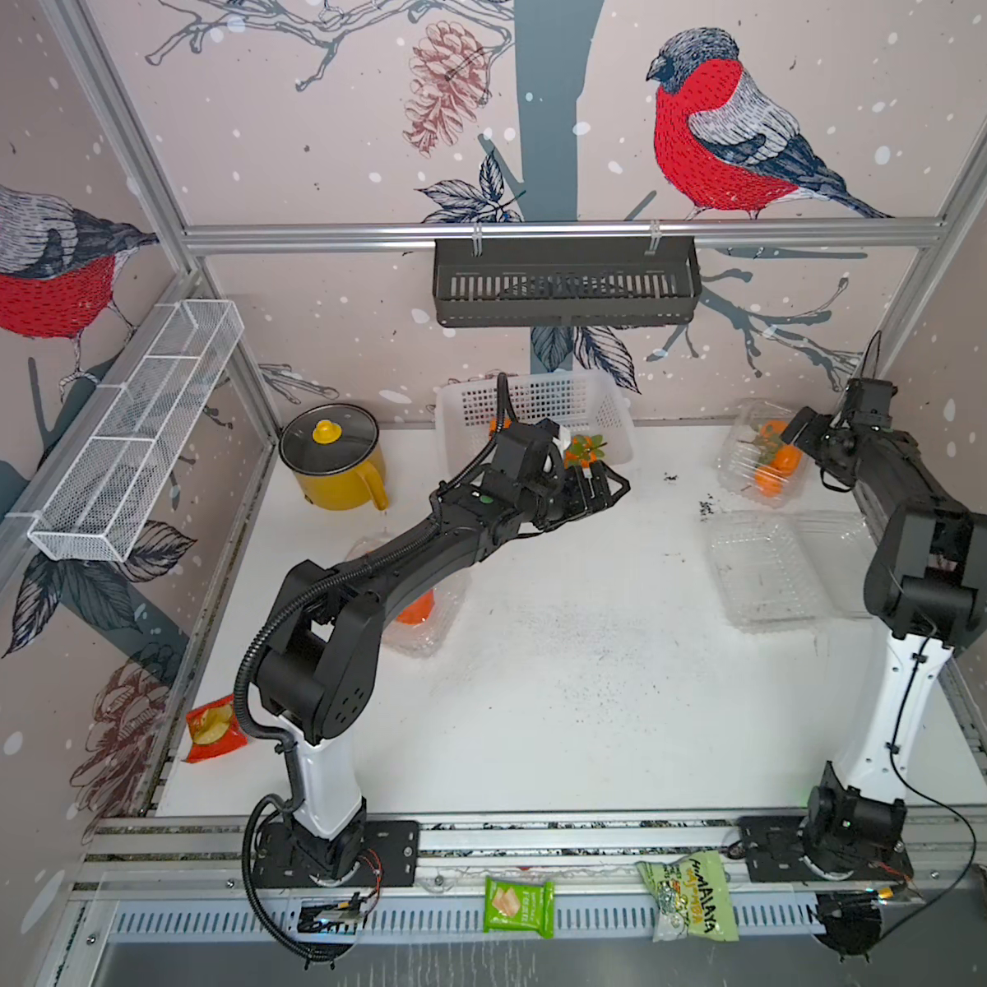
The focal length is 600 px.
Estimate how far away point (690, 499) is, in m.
1.10
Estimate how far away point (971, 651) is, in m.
0.92
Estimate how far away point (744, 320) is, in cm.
110.7
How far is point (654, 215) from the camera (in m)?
0.95
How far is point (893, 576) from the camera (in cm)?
60.7
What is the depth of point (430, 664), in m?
0.91
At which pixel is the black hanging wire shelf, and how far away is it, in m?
(478, 281), 0.953 m
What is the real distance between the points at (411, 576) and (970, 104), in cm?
98.2
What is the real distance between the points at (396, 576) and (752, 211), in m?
0.81
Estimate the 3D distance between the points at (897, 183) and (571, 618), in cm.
83.1
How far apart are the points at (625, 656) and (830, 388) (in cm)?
72.0
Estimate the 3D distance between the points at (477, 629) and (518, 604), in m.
0.08
